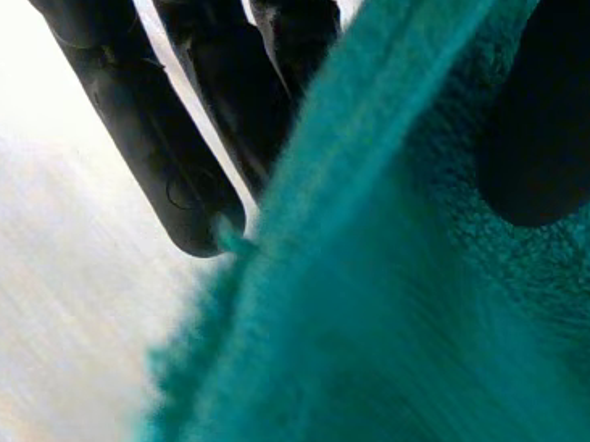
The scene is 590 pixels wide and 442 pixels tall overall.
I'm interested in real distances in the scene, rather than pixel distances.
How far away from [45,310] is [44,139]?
0.535ft

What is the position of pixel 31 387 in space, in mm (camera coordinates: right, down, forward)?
(-214, 137, 540)

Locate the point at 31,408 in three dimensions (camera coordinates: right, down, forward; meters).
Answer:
(-0.211, 0.153, 0.534)

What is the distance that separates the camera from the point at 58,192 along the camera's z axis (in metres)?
0.601

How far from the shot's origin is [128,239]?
58.5cm

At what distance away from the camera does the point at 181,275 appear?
1.878ft

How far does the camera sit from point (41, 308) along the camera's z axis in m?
0.564

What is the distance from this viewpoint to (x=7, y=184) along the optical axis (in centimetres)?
60.4

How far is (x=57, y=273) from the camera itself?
574mm

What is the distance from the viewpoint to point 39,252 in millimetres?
581

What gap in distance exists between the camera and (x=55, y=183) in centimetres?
60.5

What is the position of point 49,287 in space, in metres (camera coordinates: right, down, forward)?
(-0.209, 0.058, 0.570)

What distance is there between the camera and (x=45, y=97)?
2.086 ft
